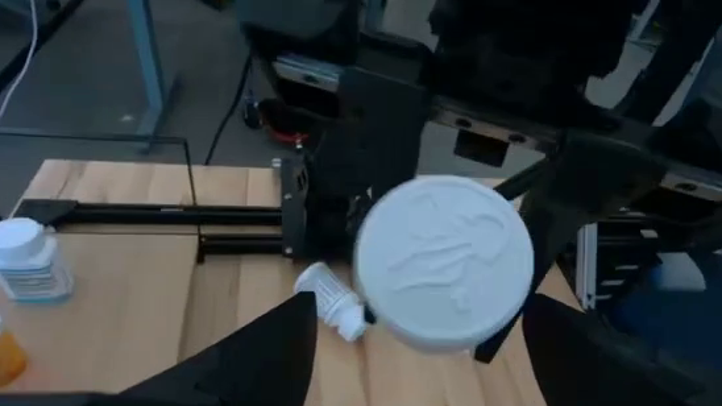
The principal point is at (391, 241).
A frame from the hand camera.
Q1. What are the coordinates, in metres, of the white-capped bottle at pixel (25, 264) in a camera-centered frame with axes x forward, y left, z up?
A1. (0.381, 0.329, -0.021)

